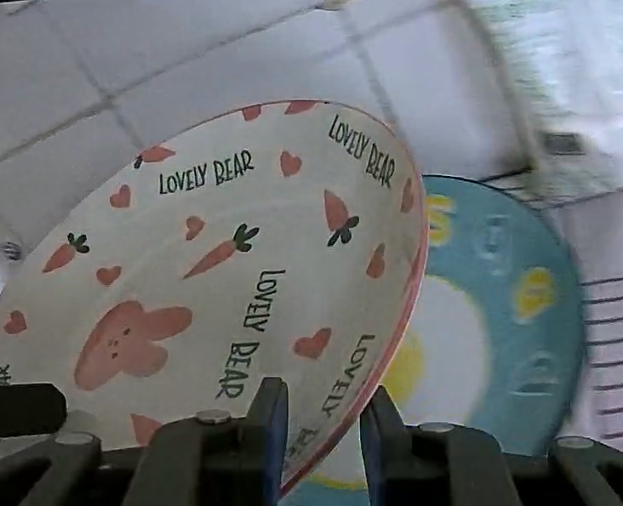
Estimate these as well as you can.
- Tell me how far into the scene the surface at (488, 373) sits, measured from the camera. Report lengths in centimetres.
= 24.3
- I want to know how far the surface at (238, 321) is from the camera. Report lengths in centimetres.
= 19.9
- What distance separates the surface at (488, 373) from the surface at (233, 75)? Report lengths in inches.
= 8.4
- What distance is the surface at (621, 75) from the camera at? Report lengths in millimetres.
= 249
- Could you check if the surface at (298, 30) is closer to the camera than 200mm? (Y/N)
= N
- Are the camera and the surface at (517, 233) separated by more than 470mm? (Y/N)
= N
